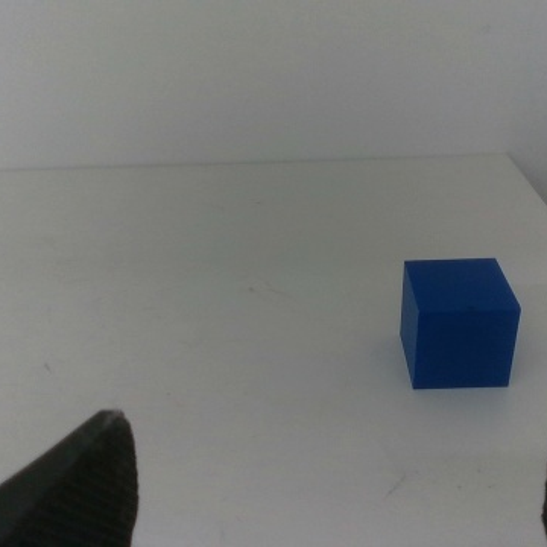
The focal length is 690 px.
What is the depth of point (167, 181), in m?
0.60
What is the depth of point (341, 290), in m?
0.45
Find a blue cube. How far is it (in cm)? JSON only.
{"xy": [462, 310], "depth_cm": 34.0}
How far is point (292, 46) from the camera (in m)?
0.59
